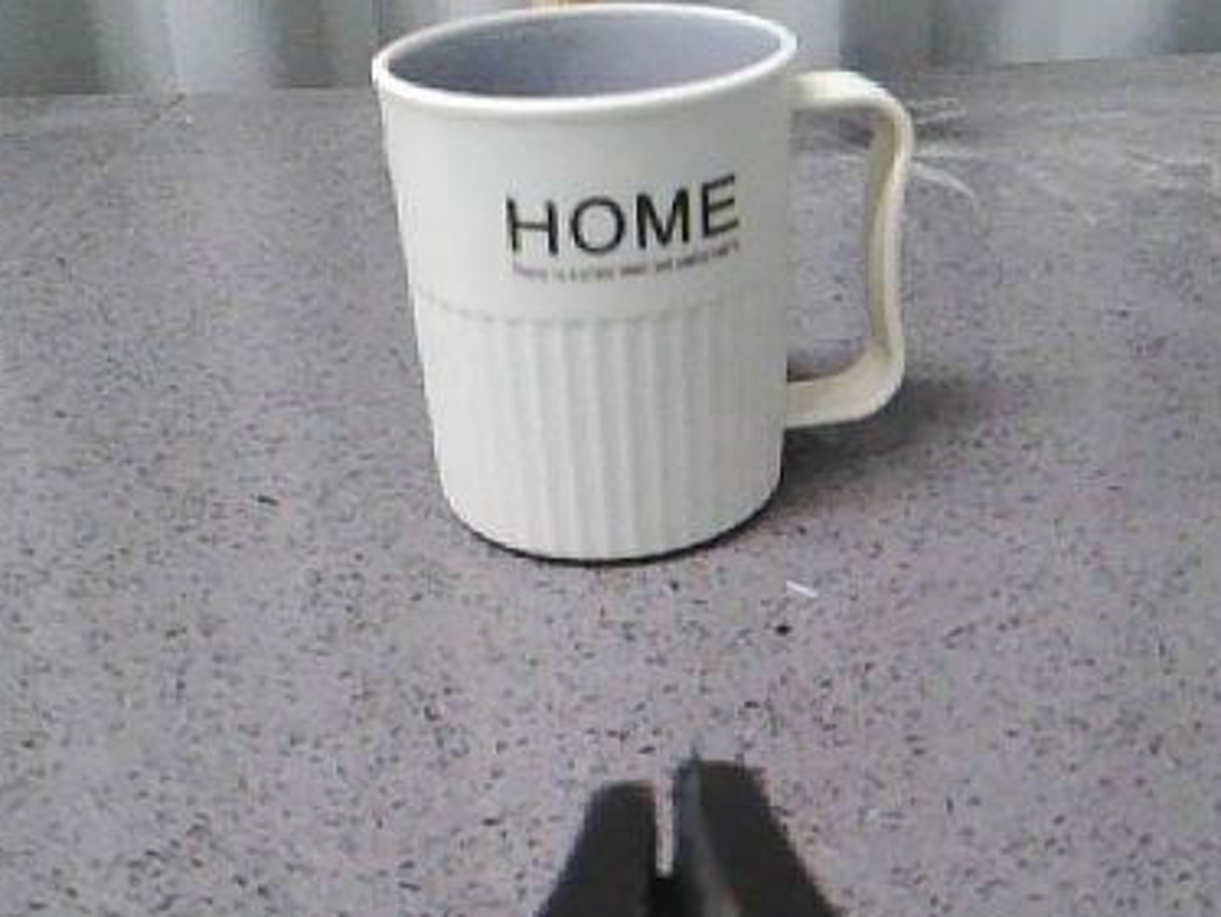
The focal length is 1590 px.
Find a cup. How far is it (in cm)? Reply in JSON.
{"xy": [586, 151], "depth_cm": 26.8}
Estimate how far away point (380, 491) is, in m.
0.353
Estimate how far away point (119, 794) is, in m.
0.263
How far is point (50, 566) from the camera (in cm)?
32.9
